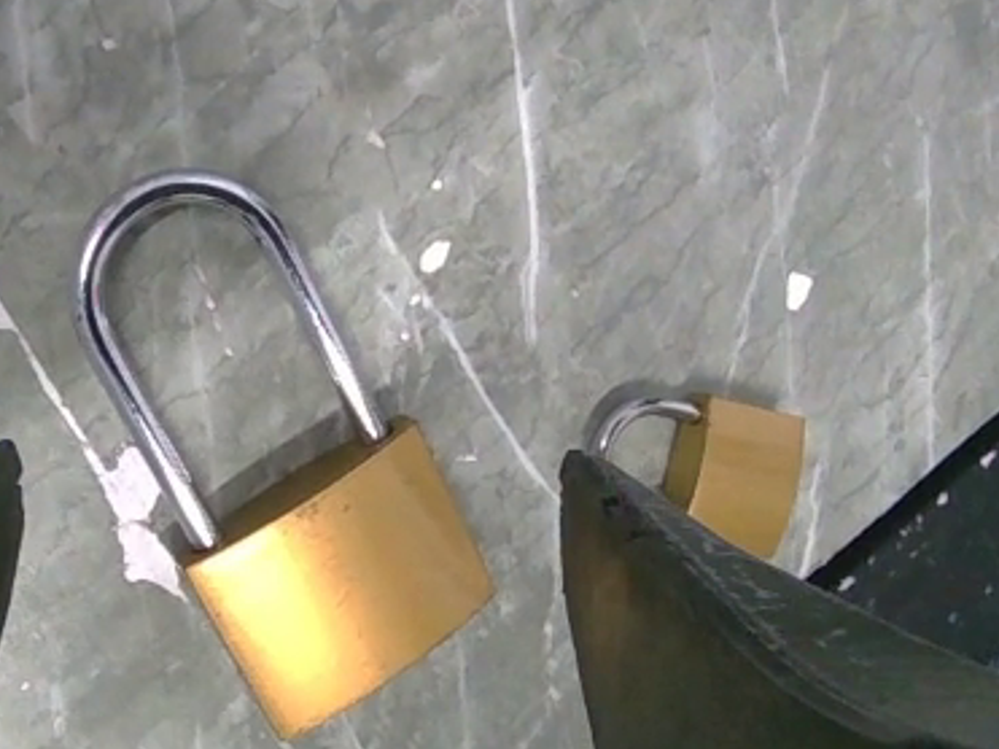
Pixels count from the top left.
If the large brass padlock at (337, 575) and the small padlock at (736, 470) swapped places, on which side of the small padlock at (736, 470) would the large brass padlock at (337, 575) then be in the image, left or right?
Right.
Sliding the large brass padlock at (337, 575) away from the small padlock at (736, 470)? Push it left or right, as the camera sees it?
Left.
